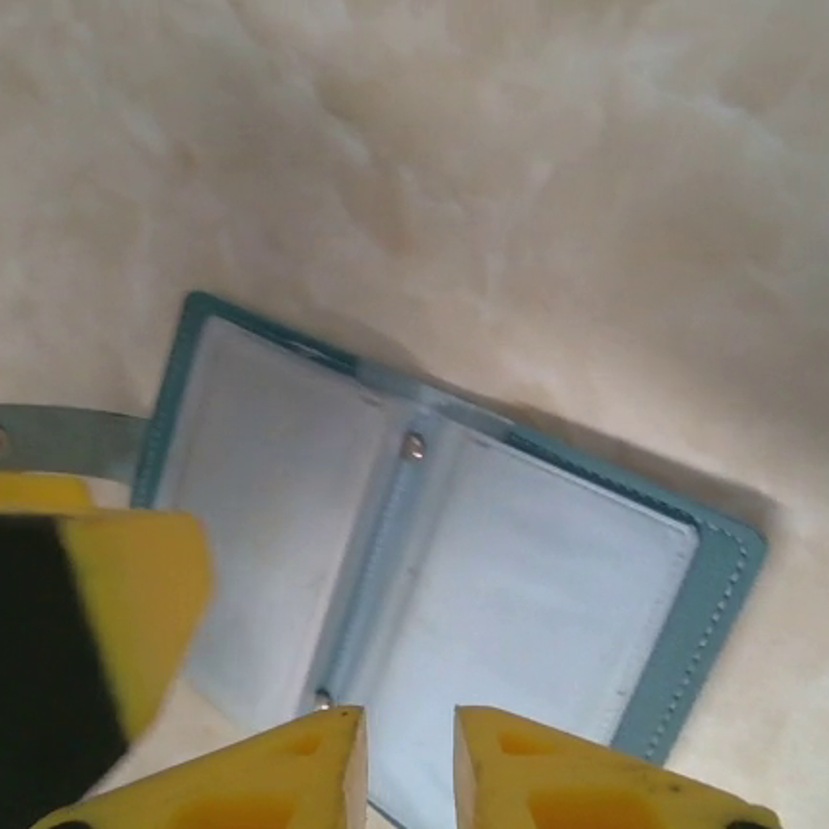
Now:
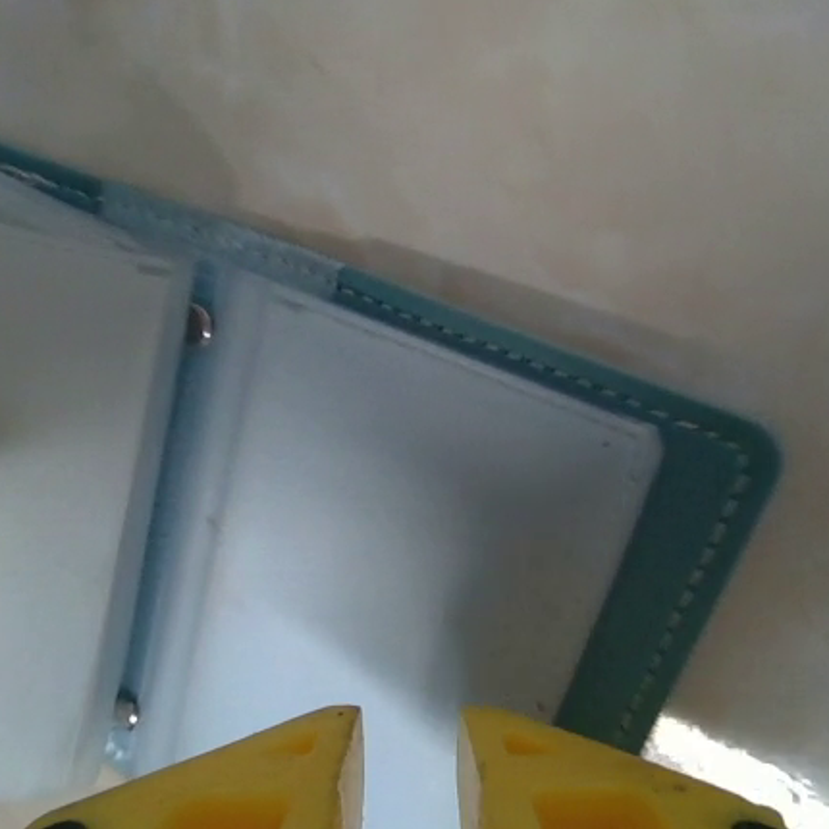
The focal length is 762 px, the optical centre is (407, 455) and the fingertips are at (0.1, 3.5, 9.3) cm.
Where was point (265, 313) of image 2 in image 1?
[462, 447]
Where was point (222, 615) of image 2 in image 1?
[413, 632]
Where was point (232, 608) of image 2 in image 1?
[420, 628]
